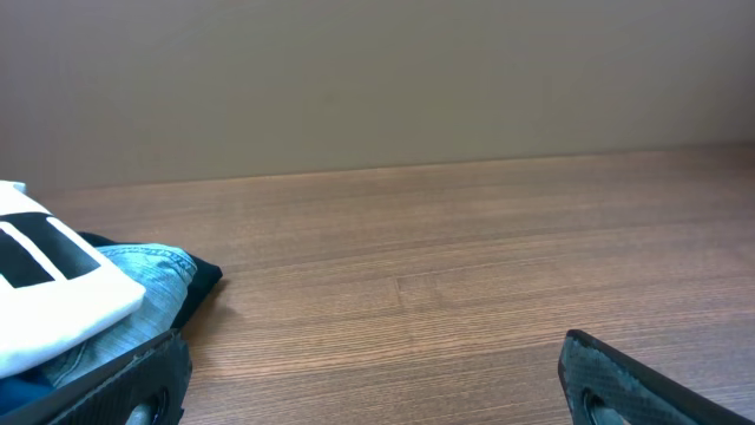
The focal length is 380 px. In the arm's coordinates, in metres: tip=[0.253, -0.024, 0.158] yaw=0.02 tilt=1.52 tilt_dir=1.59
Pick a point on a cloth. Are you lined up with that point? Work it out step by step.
Cloth: pixel (69, 294)
Spot straight below the gripper: below the image
Offset right in the image ~ -0.194 m
Offset up in the image ~ 0.115 m
Image right, in the arm's axes = (cos(yaw), sin(yaw)) = (cos(0.02), sin(0.02)) = (1.000, 0.020)
Image up, in the arm's axes = (-sin(yaw), cos(yaw)) = (-0.020, 1.000)
Move = offset right * image right + offset up * image up = -0.194 * (1.000, 0.020) + 0.115 * (-0.020, 1.000) = (-0.196, 0.111) m
Goal = tip + move = (0.253, -0.024) + (-0.196, 0.111) = (0.057, 0.087) m
Length of the move = sqrt((-0.196)**2 + 0.111**2) = 0.225 m
Lined up (within 0.02 m)? 0.225 >= 0.02, so no
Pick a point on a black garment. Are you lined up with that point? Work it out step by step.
Black garment: pixel (208, 275)
Spot straight below the gripper: below the image
Offset right in the image ~ -0.159 m
Offset up in the image ~ 0.213 m
Image right, in the arm's axes = (cos(yaw), sin(yaw)) = (cos(0.02), sin(0.02)) = (1.000, 0.020)
Image up, in the arm's axes = (-sin(yaw), cos(yaw)) = (-0.020, 1.000)
Move = offset right * image right + offset up * image up = -0.159 * (1.000, 0.020) + 0.213 * (-0.020, 1.000) = (-0.163, 0.210) m
Goal = tip + move = (0.253, -0.024) + (-0.163, 0.210) = (0.090, 0.186) m
Length of the move = sqrt((-0.163)**2 + 0.210**2) = 0.266 m
Lined up (within 0.02 m)? 0.266 >= 0.02, so no
